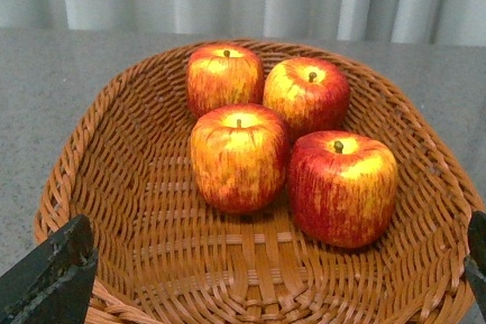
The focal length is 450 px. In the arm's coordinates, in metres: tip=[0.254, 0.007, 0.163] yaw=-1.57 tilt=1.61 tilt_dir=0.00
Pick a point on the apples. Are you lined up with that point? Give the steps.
Apples: pixel (339, 187)
Where the gripper would land if lowered vertically: below the picture
Gap right in the picture: about 0.054 m
Gap up in the picture: about 0.125 m
Picture right, in the arm's axes = (cos(yaw), sin(yaw)) = (cos(-1.57), sin(-1.57)) = (0.001, -1.000)
Picture up, in the arm's axes = (-sin(yaw), cos(yaw)) = (1.000, 0.001)
Move = gap right * picture right + gap up * picture up = 0.054 * (0.001, -1.000) + 0.125 * (1.000, 0.001) = (0.125, -0.054) m
Target = tip + move = (0.254, 0.007) + (0.125, -0.054) = (0.379, -0.047) m
Length of the move = sqrt(0.125^2 + (-0.054)^2) = 0.136 m
Lined up (within 0.02 m)? 0.136 >= 0.02, so no
